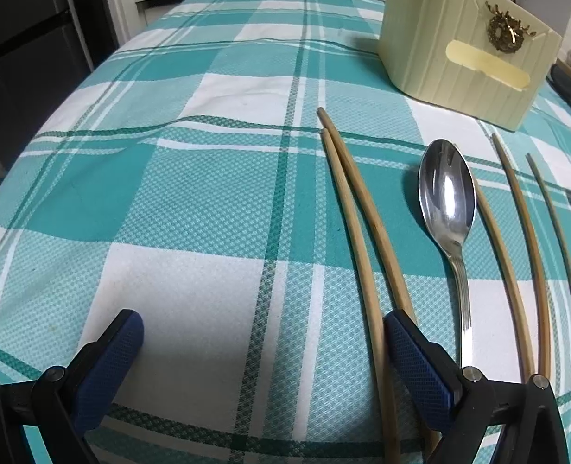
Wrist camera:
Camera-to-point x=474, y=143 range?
18.7 centimetres
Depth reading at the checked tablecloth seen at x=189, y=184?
14.8 centimetres
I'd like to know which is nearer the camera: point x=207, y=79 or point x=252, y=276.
point x=252, y=276
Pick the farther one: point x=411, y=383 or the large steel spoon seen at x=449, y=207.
the large steel spoon seen at x=449, y=207
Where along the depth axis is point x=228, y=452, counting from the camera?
8.1 centimetres
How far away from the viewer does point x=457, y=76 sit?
18.3 centimetres
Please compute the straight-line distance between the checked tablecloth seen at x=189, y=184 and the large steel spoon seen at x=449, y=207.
13.9 centimetres
